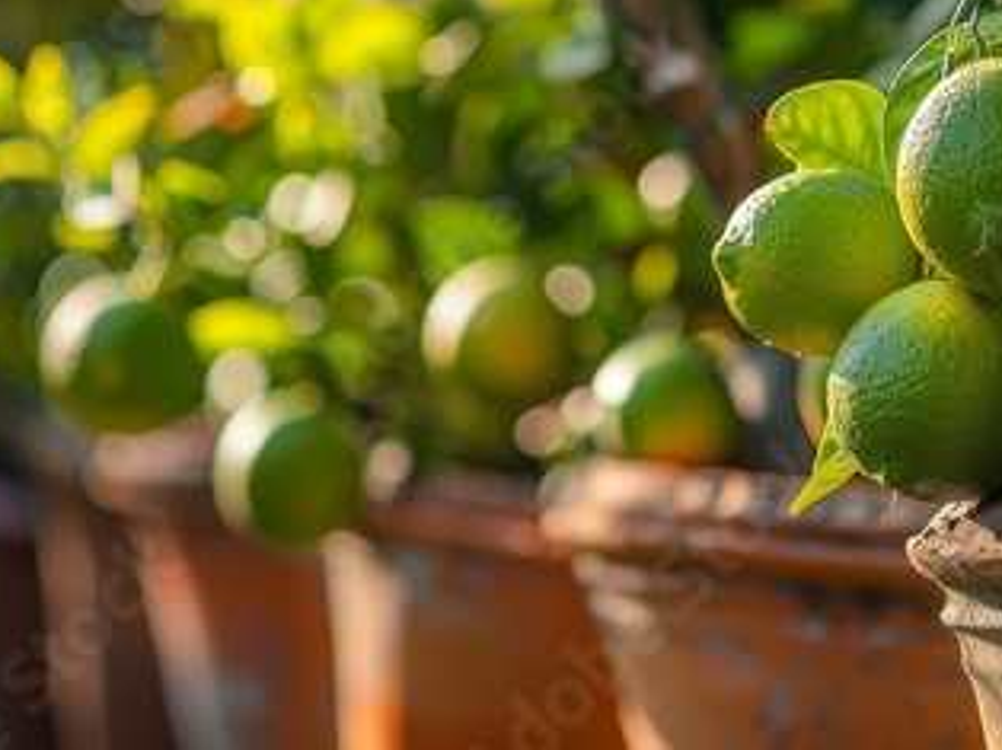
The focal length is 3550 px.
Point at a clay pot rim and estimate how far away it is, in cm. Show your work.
Location: (732, 521)
Opposite edges: (547, 499), (904, 540)
Size in the image = √((904 - 547)² + (540 - 499)²) = 359 px
Physical size ≈ 11.6 cm
Distance from the camera = focal length × physical size / size in the image = 3550 × 11.6 / 359 = 114.7 cm
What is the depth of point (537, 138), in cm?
149.6
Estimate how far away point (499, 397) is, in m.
1.436
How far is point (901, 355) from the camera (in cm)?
81.8
